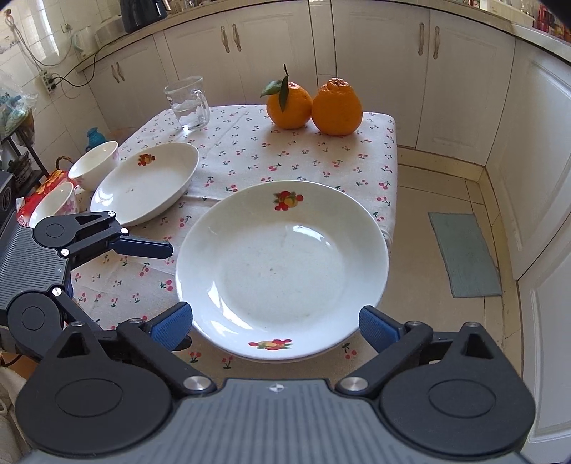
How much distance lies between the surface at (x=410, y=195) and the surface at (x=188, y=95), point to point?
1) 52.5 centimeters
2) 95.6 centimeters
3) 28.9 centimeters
2
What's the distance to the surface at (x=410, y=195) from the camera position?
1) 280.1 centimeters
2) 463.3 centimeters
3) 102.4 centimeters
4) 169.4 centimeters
3
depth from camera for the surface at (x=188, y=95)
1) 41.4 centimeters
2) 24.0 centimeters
1
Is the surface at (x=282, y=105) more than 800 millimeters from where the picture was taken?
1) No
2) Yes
1
